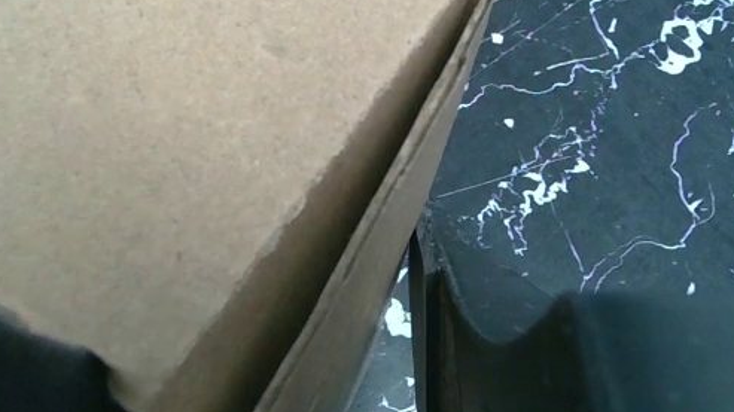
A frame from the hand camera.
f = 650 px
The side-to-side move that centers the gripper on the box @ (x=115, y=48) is 24 millimeters left.
